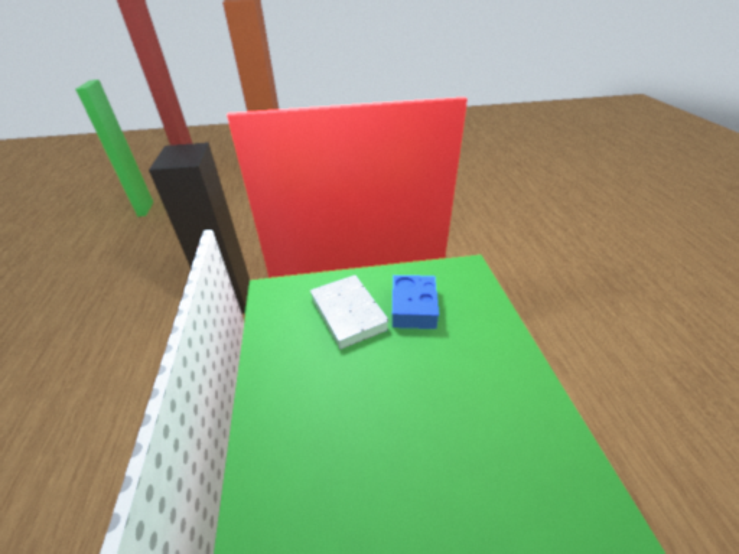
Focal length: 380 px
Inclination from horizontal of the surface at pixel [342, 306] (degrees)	0
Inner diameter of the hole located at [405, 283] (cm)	5
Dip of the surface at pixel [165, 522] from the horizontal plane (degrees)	90
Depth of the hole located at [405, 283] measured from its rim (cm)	1
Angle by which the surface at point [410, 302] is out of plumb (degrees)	90
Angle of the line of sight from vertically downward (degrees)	49
